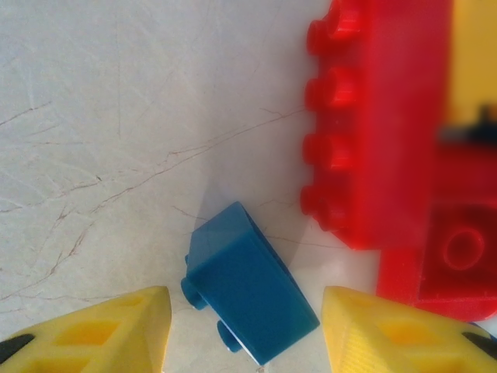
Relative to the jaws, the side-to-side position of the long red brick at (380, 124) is 0.031 m to the right.
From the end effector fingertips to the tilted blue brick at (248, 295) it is 0.023 m.
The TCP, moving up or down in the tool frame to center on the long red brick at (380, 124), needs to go 0.055 m up.
